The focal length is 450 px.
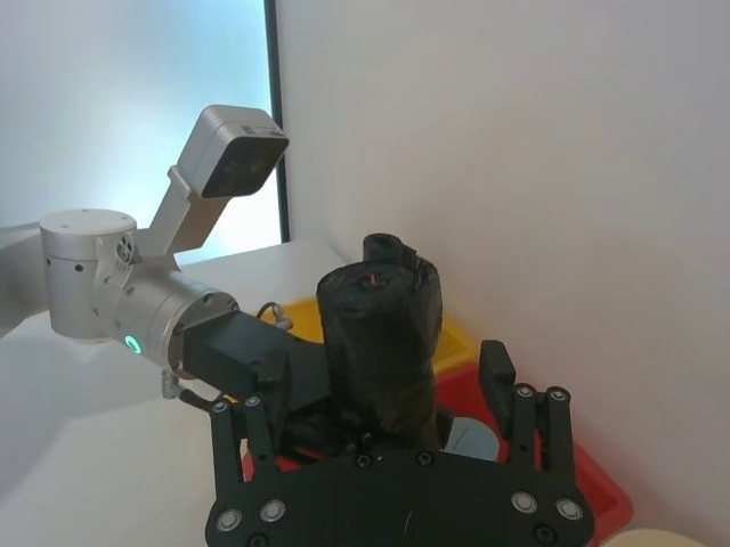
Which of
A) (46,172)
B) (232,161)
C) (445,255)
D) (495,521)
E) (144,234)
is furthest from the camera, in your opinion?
(46,172)

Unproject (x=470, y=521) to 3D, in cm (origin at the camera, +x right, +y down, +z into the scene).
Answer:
(2.4, 5.7, 10.2)

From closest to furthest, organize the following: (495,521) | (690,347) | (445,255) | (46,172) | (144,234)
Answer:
(495,521) → (144,234) → (690,347) → (445,255) → (46,172)

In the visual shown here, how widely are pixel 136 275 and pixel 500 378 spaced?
21.5cm

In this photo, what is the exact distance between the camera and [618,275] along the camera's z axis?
335 mm

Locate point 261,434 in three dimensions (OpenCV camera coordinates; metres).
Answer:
(-0.031, 0.048, 0.133)

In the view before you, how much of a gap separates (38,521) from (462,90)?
1.755ft

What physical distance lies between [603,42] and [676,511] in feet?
1.143

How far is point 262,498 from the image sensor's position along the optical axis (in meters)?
0.111

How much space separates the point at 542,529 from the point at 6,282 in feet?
1.008

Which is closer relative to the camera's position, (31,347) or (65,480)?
(65,480)

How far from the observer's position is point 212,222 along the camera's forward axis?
24.1 cm

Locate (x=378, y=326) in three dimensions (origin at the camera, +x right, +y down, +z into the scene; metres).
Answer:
(0.004, 0.019, 0.163)

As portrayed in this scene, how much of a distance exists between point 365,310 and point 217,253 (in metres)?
0.866

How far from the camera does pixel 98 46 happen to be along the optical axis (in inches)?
29.46

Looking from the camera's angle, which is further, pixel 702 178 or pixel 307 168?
pixel 307 168

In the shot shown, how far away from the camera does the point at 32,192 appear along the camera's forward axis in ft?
2.676

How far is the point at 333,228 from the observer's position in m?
0.801

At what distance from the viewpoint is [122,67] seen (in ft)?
2.546

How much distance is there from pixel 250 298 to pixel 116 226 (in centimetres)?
38.0

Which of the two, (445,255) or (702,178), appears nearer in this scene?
(702,178)

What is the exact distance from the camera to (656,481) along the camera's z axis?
0.344 metres

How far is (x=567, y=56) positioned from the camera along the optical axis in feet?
1.103
